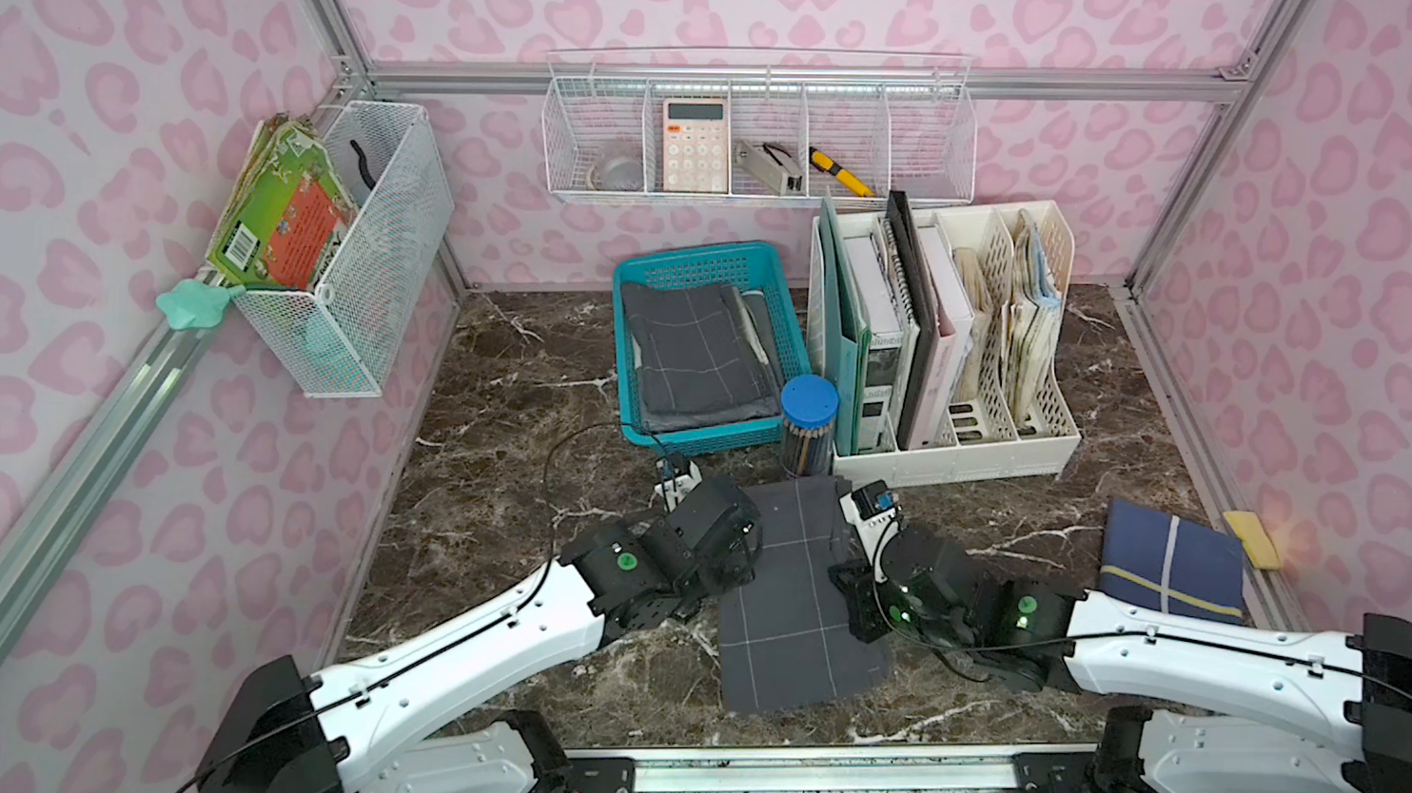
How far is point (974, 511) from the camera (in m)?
0.964
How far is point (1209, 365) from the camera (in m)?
1.100
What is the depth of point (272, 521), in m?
0.824
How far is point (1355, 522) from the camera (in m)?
0.839
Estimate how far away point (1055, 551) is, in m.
0.925
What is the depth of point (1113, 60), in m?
0.974
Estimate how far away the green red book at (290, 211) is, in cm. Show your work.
Endpoints: (261, 287), (319, 135)
Real size ≈ 17.0 cm
Size in pixels = √((319 - 261)² + (287 - 135)²) = 163 px
Focal length ≈ 710 px
Depth = focal length · real size / size in pixels = 710 · 17.0 / 163 = 74.0 cm
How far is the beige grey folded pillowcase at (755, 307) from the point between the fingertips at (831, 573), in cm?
48.5
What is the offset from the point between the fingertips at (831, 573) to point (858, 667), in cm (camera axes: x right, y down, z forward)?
3.4, 11.6, 2.3
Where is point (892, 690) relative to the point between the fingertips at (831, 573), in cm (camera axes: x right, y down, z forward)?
7.2, 14.0, 1.8
